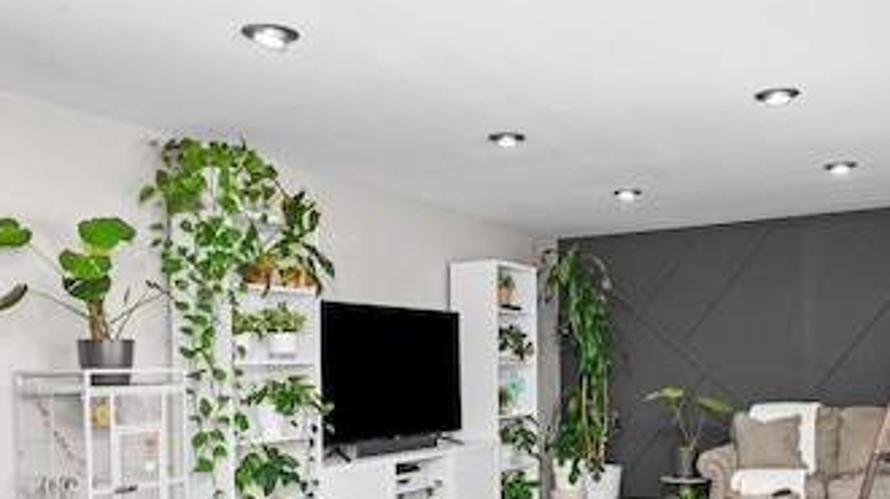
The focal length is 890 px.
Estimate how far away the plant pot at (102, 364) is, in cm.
341.2
